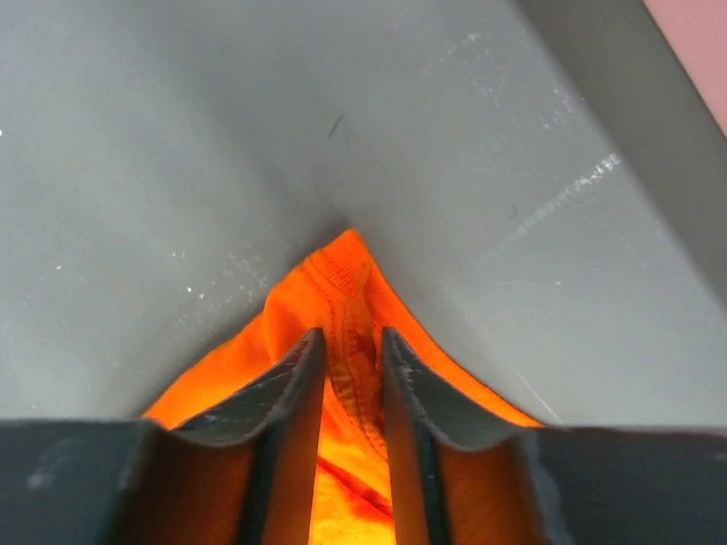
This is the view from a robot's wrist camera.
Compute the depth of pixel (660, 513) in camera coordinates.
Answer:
1.2 in
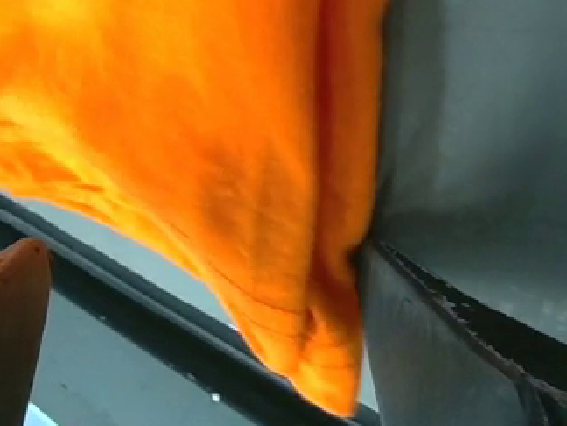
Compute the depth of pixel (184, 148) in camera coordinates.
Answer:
5.5 in
